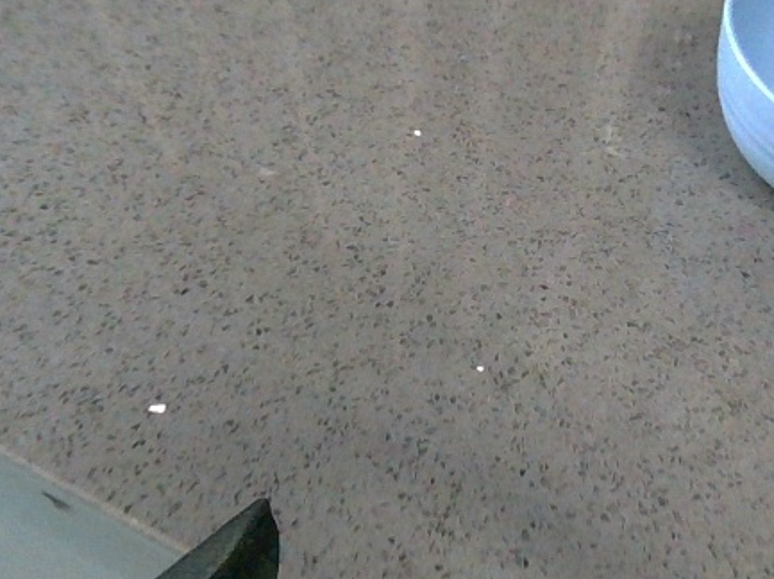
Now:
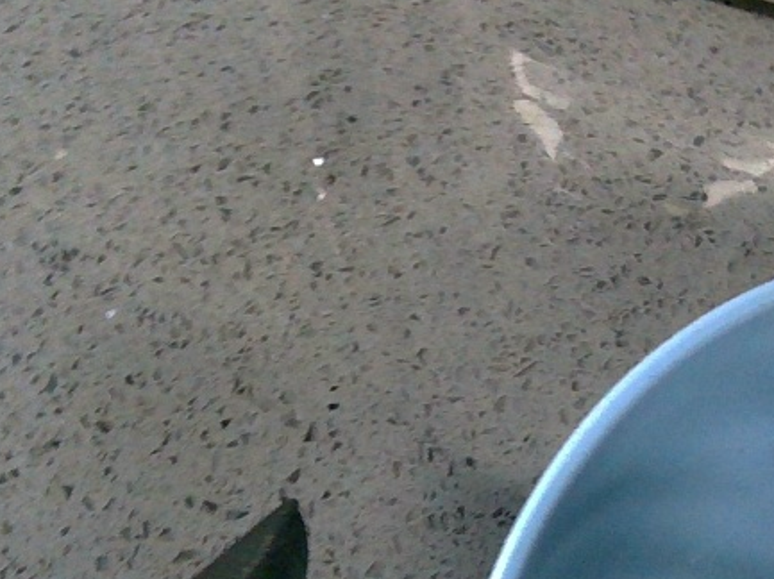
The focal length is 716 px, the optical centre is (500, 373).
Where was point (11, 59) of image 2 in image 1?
out of view
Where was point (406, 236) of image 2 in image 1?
[637, 3]
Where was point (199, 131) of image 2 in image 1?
out of view
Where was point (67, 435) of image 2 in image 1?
[507, 48]
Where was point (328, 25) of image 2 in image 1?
out of view
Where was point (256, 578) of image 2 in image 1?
on the gripper
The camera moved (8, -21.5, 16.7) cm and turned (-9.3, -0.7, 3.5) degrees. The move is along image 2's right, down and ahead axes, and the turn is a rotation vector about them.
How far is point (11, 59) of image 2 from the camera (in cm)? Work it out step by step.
In image 1: out of view, so can't triangulate
Depth ≈ 16.6 cm
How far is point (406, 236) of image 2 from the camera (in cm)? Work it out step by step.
In image 1: (637, 3)
Lens distortion: small
Without the rotation = (637, 3) rotated by (9.3, 0.7, -3.5) degrees = (632, -170)
Shift in y = -170 - 236 = -406 px
Pixels from centre = -170 - 373 = -543 px
Depth = (focal length · move down - pixels from centre · move ahead) / shift = (716 · (-21.5) - (-543) · 16.7) / (-406) = (-15394 - (-9068.1)) / (-406) = -6325.9 / (-406) = 15.6 cm
